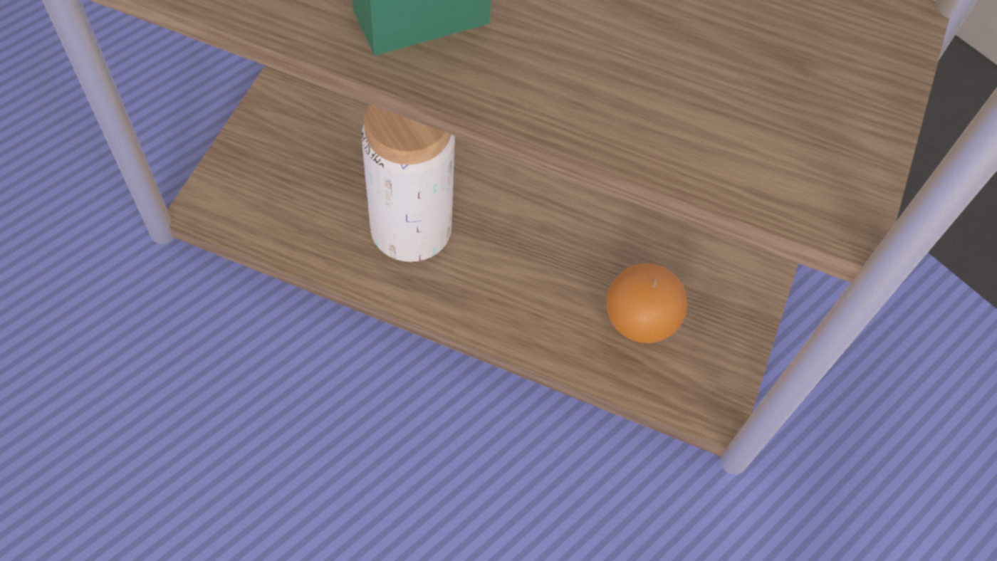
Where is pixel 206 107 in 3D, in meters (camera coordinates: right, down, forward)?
(-0.255, -0.152, 0.914)

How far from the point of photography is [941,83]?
219.2 centimetres

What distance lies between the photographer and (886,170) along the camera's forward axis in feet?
1.833

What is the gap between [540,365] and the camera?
2.615 ft

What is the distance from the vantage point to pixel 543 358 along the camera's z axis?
80.0 cm

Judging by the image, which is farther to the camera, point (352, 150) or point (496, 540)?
point (352, 150)

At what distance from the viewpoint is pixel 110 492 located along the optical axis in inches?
29.49

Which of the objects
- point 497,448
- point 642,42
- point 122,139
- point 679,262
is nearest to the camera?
point 642,42

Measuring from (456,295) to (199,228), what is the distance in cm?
21.4

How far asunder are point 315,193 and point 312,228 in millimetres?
34

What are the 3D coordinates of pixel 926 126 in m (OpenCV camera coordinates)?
(0.875, -0.315, 2.136)

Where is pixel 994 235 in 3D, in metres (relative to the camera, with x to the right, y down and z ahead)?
(0.958, -0.087, 2.019)

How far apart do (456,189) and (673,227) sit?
18.2 centimetres

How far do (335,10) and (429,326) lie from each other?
29.0 centimetres

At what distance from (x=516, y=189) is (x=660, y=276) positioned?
0.160 metres

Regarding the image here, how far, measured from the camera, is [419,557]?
74.0 centimetres

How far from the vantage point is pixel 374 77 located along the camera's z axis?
1.865 ft

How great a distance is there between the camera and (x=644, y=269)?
2.566 ft

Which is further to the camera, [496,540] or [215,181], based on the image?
[215,181]

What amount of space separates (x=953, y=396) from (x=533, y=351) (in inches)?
13.14

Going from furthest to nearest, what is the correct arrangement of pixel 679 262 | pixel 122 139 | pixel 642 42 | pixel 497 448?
pixel 679 262, pixel 497 448, pixel 122 139, pixel 642 42

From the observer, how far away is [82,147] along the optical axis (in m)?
0.887

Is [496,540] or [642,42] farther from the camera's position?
[496,540]
